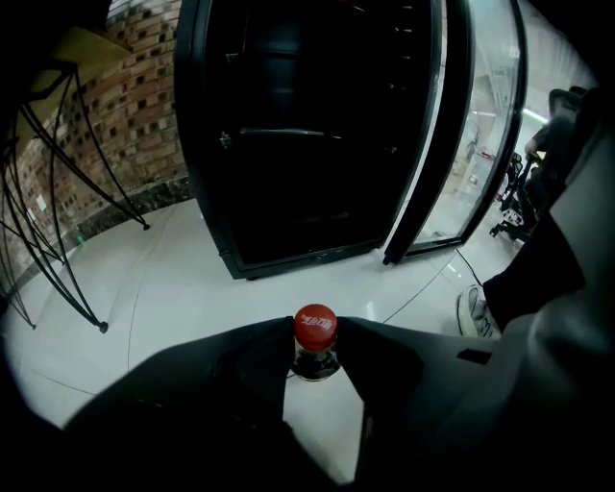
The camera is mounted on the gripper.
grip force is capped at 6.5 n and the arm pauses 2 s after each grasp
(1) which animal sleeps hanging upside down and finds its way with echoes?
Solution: a bat
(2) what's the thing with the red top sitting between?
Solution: the two gripper fingers
(3) depth from camera for pixel column 309, row 296
I need it in centimetres.
Solution: 29.1 cm
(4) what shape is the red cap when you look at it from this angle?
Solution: round
(5) Which is closer to the camera if you compare pixel column 203, row 267 and the soda bottle at column 316, row 330?
Solution: The soda bottle at column 316, row 330
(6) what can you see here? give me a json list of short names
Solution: ["bottle", "gripper", "black cabinet", "glass door", "brick wall", "table with thin metal legs", "tiled floor", "shoe", "person"]
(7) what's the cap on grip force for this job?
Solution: 6.5 n
